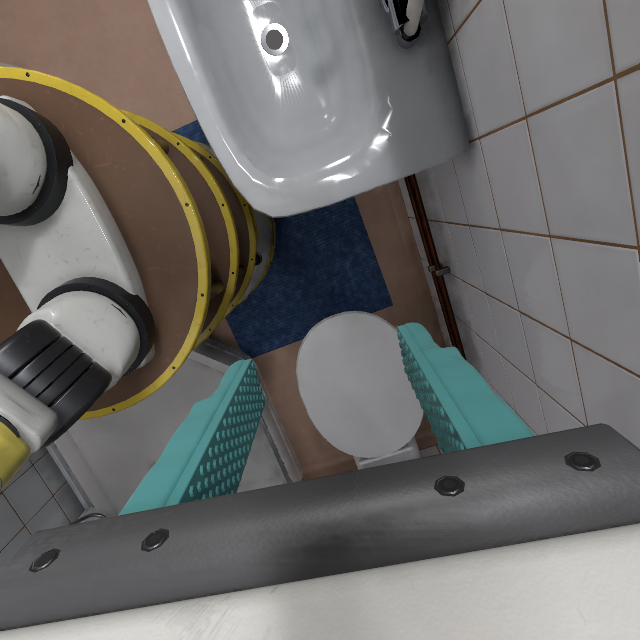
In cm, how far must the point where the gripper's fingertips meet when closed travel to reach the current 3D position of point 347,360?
100.7

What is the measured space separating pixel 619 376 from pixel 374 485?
53.9 centimetres

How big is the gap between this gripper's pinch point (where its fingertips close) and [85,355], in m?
0.444

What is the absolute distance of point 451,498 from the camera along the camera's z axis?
0.199 feet

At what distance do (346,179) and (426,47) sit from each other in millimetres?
232

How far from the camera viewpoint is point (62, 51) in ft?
4.437

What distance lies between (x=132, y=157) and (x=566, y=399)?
78.4cm

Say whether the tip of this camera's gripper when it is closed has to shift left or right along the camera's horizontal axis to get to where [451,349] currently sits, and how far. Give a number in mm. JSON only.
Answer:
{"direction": "right", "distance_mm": 42}

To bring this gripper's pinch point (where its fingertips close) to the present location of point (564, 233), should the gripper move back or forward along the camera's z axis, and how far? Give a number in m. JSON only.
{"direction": "forward", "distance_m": 0.302}

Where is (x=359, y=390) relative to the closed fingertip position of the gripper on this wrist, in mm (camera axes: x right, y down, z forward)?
(117, 195, 1026)

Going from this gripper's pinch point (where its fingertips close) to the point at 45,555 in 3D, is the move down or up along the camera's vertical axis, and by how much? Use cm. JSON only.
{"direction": "down", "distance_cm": 2.0}

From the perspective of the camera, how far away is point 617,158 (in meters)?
0.362

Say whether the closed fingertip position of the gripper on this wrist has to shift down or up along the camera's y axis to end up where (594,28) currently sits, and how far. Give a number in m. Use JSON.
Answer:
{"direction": "up", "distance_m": 0.271}

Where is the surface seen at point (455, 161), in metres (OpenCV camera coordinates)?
(0.264, -0.309, 0.769)

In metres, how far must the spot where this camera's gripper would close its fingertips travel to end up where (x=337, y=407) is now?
1.074

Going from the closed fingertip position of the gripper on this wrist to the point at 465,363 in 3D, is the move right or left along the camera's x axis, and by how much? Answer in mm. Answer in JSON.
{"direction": "right", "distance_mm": 42}

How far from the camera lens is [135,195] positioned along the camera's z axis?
617 mm

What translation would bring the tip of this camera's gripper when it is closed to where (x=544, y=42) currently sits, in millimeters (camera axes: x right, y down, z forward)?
(226, -307, 221)

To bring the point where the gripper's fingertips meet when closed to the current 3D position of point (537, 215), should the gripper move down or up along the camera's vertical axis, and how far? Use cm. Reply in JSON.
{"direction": "up", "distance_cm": 16.3}

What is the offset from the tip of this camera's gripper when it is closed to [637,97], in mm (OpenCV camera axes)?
(253, -202, 135)
